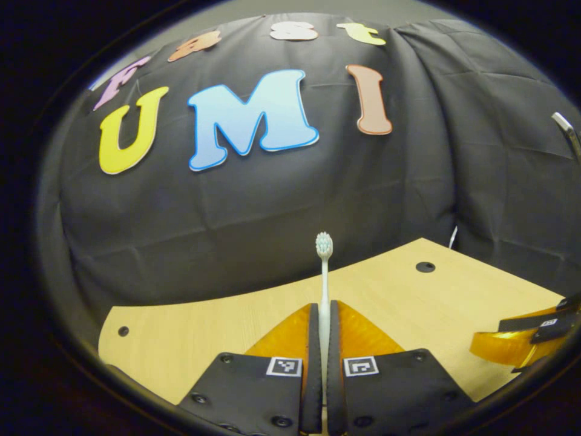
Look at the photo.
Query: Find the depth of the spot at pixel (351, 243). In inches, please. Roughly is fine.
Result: 25 inches
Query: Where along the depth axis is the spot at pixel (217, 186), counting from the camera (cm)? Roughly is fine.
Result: 53 centimeters
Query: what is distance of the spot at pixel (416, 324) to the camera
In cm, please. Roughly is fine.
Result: 25 centimeters
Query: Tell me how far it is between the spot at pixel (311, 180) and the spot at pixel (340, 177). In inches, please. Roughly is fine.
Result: 4 inches
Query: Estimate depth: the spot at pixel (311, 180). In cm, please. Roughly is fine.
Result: 57 centimeters
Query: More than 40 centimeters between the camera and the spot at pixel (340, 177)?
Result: yes
